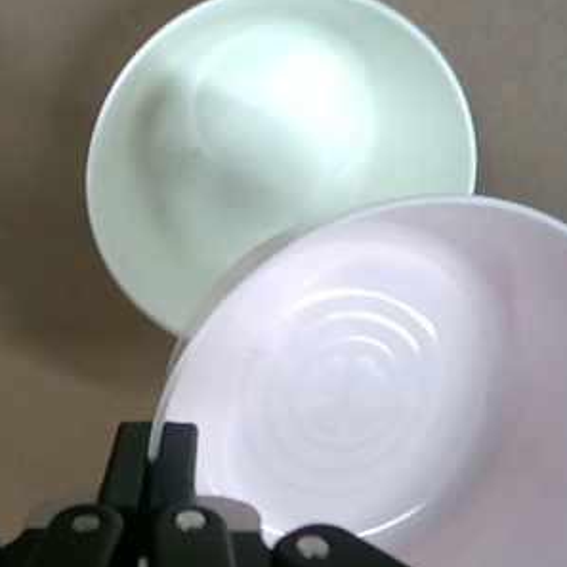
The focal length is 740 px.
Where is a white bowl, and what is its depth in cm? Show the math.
Location: (254, 132)
Endpoints: (90, 219), (436, 49)
Apparent span = sqrt((436 - 90)^2 + (219 - 49)^2) = 386 px
True span: about 11.4 cm
Distance from the camera = focal length * true span / apparent span = 740 * 11.4 / 386 = 21.9 cm
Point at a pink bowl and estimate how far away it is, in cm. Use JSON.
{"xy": [426, 401], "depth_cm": 19.2}
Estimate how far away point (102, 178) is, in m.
0.217
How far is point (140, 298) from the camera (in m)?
0.211
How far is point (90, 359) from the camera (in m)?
0.279
